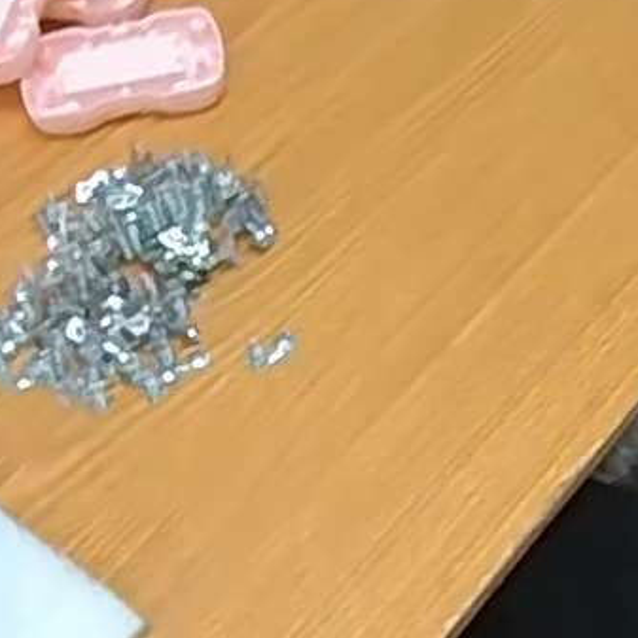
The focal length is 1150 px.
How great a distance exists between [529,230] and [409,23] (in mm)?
132

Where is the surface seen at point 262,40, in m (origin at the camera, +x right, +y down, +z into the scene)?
(-0.027, -0.130, 0.538)

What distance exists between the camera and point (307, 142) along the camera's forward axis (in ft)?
1.61

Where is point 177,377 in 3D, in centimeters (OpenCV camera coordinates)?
(-5.3, 2.2, 42.7)

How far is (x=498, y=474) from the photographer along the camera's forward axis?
393 millimetres

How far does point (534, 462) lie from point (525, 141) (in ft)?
0.49

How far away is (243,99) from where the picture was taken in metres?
0.51

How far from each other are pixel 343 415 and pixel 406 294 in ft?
0.18

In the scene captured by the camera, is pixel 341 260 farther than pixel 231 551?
Yes

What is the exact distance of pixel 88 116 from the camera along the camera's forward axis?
0.51m

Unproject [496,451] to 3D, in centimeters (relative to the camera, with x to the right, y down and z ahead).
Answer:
(6.1, 4.5, 39.8)

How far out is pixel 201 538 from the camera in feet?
1.27

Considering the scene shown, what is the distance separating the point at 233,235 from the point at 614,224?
149mm

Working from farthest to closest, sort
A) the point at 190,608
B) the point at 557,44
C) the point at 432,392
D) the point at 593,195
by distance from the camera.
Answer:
the point at 557,44
the point at 593,195
the point at 432,392
the point at 190,608

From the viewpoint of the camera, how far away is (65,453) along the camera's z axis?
40.9 centimetres

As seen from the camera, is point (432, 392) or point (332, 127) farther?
point (332, 127)

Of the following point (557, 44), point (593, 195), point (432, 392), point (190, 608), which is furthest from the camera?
point (557, 44)

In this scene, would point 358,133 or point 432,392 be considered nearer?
point 432,392

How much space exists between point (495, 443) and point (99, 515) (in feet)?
0.45

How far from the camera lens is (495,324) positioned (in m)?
0.43

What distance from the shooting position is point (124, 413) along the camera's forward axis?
0.42m

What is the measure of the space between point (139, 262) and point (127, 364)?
0.04 metres

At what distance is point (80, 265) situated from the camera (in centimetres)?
45.0
